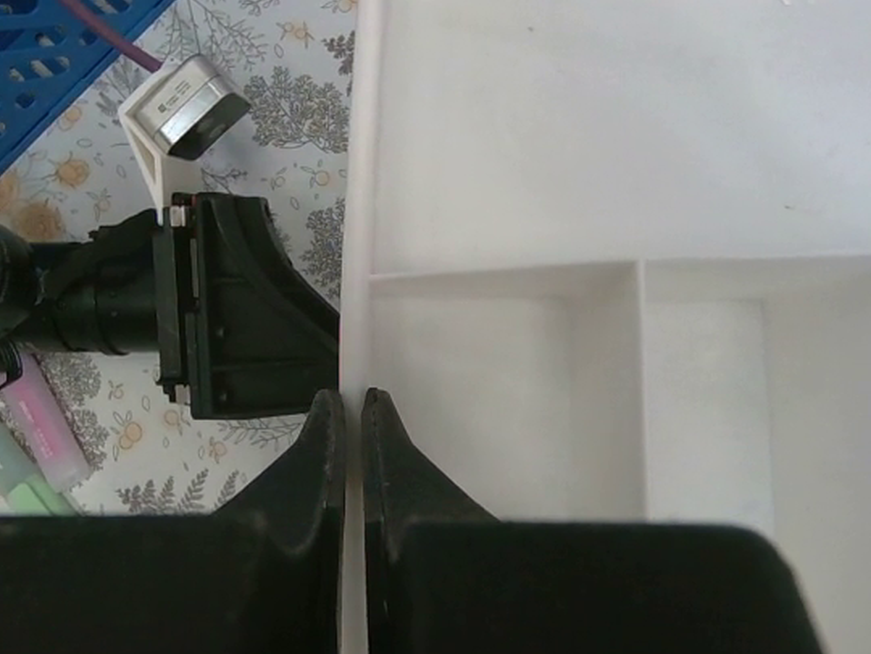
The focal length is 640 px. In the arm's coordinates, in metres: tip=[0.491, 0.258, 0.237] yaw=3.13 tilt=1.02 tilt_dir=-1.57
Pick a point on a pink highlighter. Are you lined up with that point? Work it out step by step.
Pink highlighter: at (29, 398)
Spot straight below the gripper: (362, 407)
Offset right in the picture ≈ -0.196 m
Offset up in the picture ≈ 0.008 m
Picture right, in the arm's axes = (cos(yaw), sin(yaw)) = (cos(3.13), sin(3.13)) = (-1.000, 0.012)
Picture up, in the arm's axes = (-sin(yaw), cos(yaw)) = (-0.012, -1.000)
Move = offset right × picture right + offset up × picture up = -0.196 × (-1.000, 0.012) + 0.008 × (-0.012, -1.000) = (0.196, -0.010) m
New position = tip + move = (0.491, 0.258) + (0.196, -0.010) = (0.687, 0.248) m
Distance to move = √(0.196² + (-0.010)²) = 0.196 m
Lined up (within 0.02 m)? 0.196 ≥ 0.02, so no
